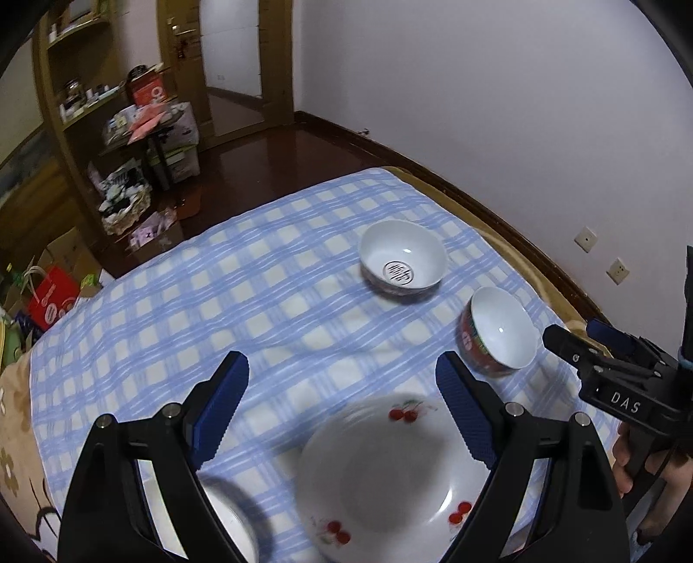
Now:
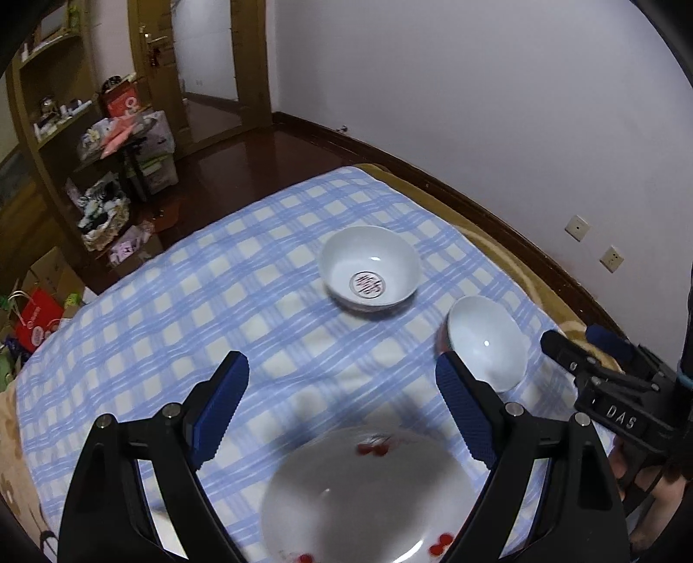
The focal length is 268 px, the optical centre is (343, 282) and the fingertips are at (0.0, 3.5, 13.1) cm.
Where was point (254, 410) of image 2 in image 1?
[293, 379]
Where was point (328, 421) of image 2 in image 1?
[363, 390]
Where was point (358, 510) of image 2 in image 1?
[386, 476]
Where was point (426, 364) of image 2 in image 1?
[449, 344]
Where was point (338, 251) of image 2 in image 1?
[375, 242]
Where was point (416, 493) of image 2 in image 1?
[441, 461]
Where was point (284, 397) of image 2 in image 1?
[323, 367]
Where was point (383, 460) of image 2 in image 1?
[411, 427]
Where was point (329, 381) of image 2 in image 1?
[364, 355]
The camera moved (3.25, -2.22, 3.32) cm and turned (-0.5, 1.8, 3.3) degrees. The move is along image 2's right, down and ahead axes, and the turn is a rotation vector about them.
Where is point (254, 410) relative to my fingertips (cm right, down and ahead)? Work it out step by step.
In image 1: (293, 379)
Lens distortion: too large to triangulate
Estimated depth ≈ 22.4 cm
Right of the camera ≈ -8.5 cm
Down from the camera ≈ 12.2 cm
From the fingertips = (right, down, depth) − fingertips = (-8.5, 12.2, 22.4) − (0.0, 3.5, 13.1) = (-8.5, 8.7, 9.3) cm
Would the fingertips close on that exact spot? no
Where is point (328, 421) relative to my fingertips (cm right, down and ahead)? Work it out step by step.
In image 1: (363, 390)
Lens distortion: too large to triangulate
Estimated depth ≈ 22.6 cm
Right of the camera ≈ -1.4 cm
Down from the camera ≈ 13.0 cm
From the fingertips = (right, down, depth) − fingertips = (-1.4, 13.0, 22.6) − (0.0, 3.5, 13.1) = (-1.4, 9.5, 9.5) cm
Would the fingertips close on that exact spot? no
